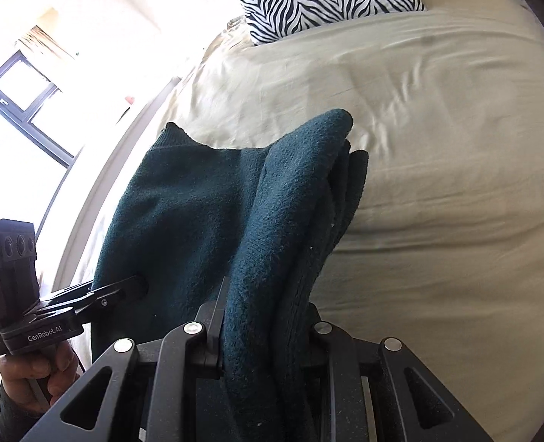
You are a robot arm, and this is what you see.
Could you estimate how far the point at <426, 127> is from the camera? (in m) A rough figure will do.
0.21
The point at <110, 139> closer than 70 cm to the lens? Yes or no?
No.
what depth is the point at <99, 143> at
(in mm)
1732
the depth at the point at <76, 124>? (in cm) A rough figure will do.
154
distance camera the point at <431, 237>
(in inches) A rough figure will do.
6
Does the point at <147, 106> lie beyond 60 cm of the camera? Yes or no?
Yes.
